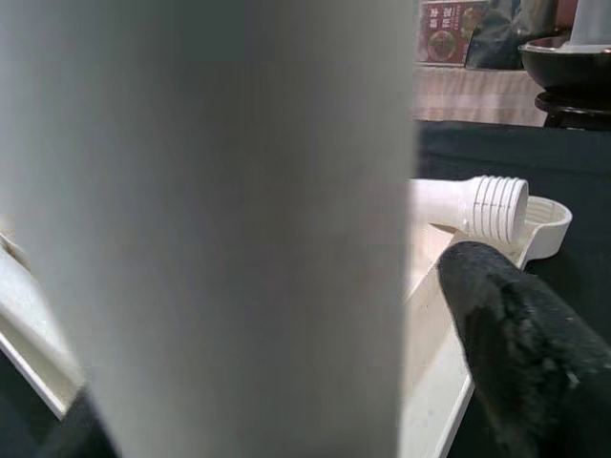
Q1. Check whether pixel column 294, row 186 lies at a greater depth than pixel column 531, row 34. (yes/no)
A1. no

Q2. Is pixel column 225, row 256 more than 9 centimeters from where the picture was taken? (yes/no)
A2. no

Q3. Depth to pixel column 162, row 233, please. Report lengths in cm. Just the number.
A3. 6.9

